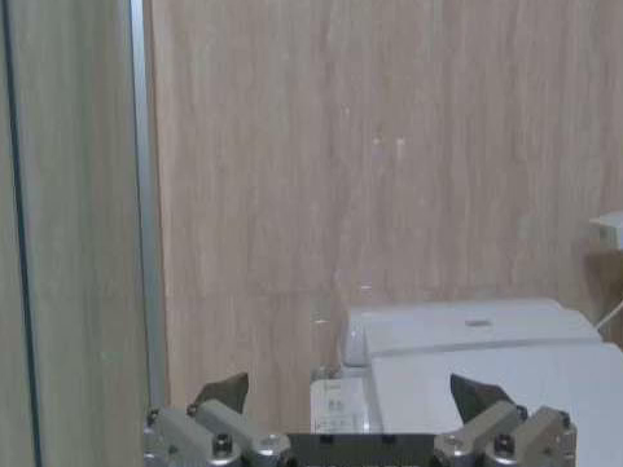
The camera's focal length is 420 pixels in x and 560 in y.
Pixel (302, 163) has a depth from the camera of 91.4 cm.
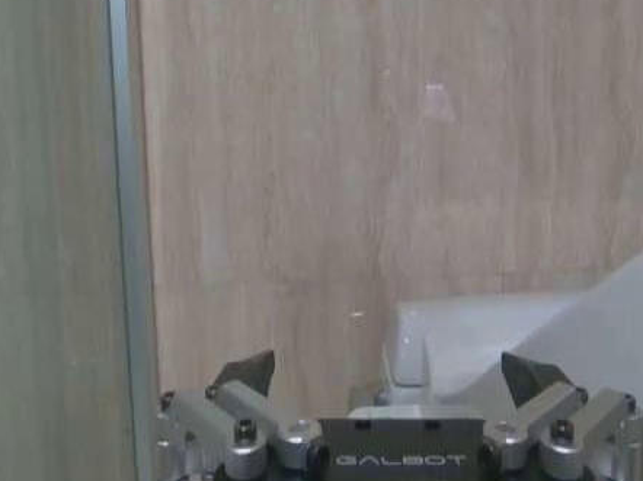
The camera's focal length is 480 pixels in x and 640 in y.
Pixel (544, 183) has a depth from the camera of 76.6 cm.
